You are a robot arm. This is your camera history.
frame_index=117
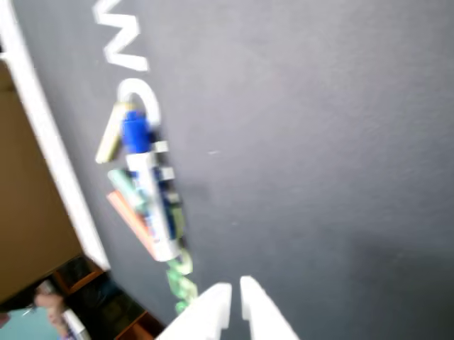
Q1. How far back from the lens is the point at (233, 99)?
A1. 12.1 centimeters

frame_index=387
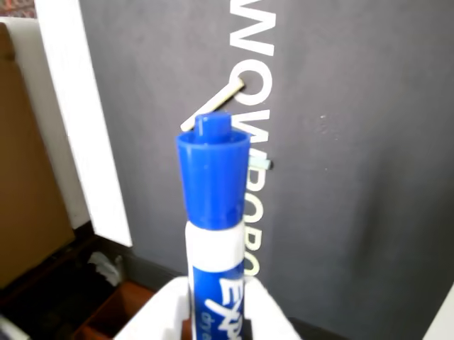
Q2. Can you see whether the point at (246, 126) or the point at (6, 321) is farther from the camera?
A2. the point at (6, 321)

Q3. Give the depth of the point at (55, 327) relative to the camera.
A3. 168.2 centimeters

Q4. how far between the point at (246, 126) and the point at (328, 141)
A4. 7.5 centimeters

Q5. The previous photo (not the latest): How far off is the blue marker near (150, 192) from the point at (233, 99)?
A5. 9.6 centimeters

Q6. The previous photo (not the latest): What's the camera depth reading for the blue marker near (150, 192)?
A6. 17.8 centimeters

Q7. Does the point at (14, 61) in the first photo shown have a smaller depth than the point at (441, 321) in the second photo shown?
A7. nope

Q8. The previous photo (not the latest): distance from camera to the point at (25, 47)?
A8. 26.3 centimeters

